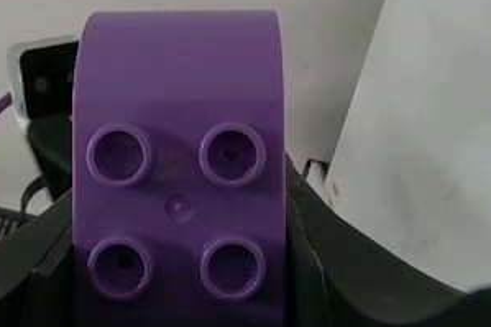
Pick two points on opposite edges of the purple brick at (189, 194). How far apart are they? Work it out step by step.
Real size ≈ 3.1 cm
Opposite edges: (74, 194), (284, 194)
Size in pixels = 284 − 74 = 210 px
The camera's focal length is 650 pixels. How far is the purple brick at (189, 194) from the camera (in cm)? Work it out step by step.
Distance from the camera = focal length × real size ÷ size in pixels = 650 × 3.1 ÷ 210 = 9.6 cm
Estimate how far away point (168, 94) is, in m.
0.096
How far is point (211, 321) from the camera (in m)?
0.095
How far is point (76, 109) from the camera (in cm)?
9.5
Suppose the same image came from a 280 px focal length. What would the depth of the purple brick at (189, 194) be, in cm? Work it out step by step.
Distance from the camera = focal length × real size ÷ size in pixels = 280 × 3.1 ÷ 210 = 4.1 cm
